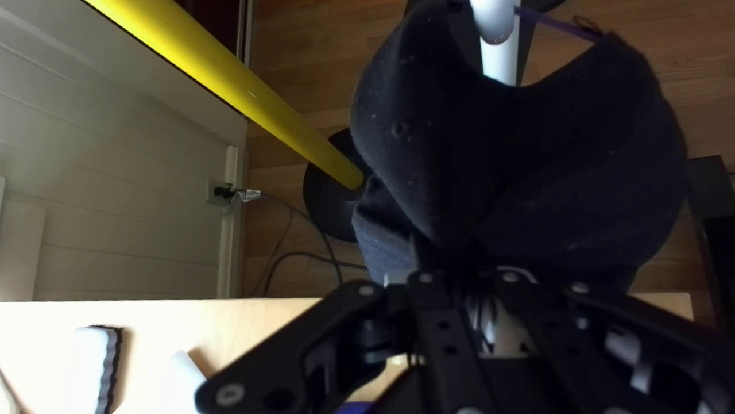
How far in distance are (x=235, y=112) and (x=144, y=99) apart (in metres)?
0.354

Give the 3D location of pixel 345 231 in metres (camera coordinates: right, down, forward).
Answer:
(-0.066, 0.062, 1.180)

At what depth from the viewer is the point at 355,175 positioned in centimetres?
114.0

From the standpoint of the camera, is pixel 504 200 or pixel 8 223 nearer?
pixel 504 200

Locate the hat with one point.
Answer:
(575, 172)

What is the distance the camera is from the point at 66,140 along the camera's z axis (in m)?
0.816

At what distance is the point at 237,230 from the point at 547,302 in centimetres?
126.0

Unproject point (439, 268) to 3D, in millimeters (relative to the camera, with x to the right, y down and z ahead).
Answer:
(23, 19, 136)

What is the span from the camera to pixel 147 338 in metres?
0.478

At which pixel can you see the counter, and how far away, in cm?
(258,322), 44.0 cm

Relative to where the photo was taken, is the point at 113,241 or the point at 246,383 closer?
the point at 246,383

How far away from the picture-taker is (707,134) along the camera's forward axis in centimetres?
100.3

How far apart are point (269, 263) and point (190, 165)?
14.10 inches

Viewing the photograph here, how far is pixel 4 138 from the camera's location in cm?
71.3

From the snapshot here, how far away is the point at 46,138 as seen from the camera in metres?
0.777

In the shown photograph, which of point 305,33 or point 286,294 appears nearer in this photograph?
point 286,294

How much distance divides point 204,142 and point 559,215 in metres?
1.186

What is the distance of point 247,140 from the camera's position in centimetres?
138.4

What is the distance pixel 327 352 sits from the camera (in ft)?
0.322
